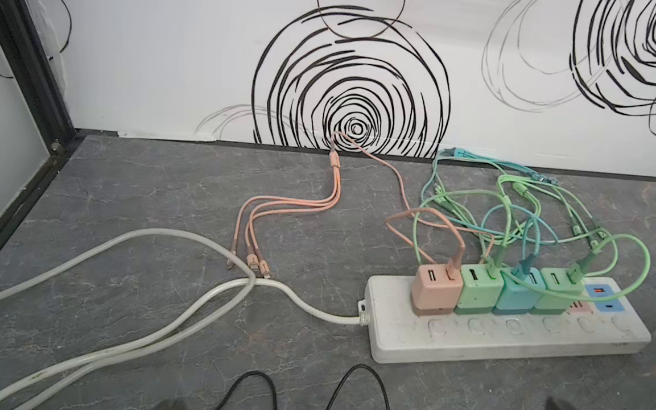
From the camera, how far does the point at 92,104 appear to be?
60.0 cm

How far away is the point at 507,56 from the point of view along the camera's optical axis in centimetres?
54.9

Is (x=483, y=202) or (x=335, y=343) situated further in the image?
(x=483, y=202)

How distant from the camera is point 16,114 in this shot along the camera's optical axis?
21.00 inches

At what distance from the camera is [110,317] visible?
1.258 ft

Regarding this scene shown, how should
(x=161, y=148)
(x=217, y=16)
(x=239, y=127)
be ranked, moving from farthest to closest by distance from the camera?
(x=239, y=127) > (x=161, y=148) > (x=217, y=16)

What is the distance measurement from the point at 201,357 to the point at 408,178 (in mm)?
356

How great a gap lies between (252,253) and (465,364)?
24.6 centimetres

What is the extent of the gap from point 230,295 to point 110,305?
0.360ft

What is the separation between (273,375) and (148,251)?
0.194 m

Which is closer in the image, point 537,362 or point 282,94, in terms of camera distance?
point 537,362

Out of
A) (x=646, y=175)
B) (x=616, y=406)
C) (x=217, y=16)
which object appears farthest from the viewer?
(x=646, y=175)

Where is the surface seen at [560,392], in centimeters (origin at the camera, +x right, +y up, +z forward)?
(23.1, -17.3, 35.9)

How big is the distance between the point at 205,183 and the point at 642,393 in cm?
54.8

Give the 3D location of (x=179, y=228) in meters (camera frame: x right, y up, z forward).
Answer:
(-0.170, -0.026, 0.465)

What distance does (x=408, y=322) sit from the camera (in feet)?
1.201

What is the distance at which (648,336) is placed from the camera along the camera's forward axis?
37.4cm

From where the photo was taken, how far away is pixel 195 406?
0.333m

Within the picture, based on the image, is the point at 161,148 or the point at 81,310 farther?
the point at 161,148

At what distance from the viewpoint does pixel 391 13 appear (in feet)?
1.700

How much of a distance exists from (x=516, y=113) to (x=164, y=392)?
598mm

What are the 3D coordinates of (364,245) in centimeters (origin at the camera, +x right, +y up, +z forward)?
(4.7, -4.7, 47.1)

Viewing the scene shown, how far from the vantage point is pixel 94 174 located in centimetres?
51.5
